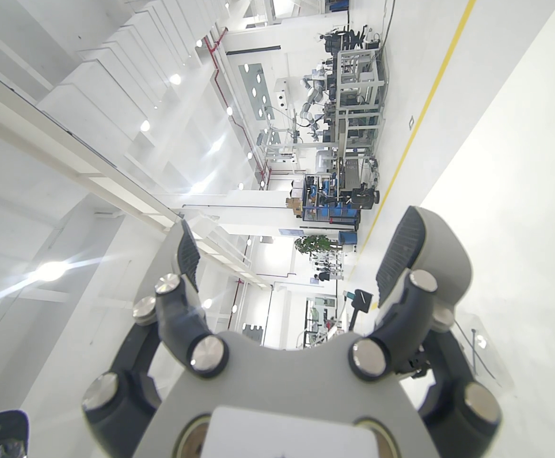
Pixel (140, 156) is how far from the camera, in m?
7.081 meters

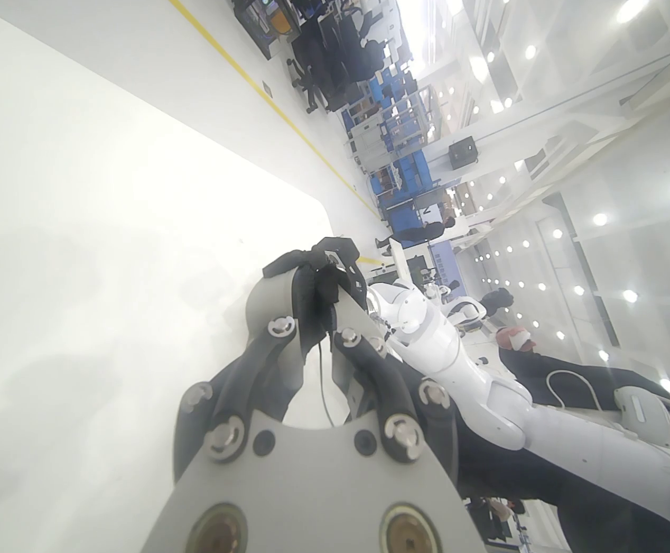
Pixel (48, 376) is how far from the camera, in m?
0.162 meters

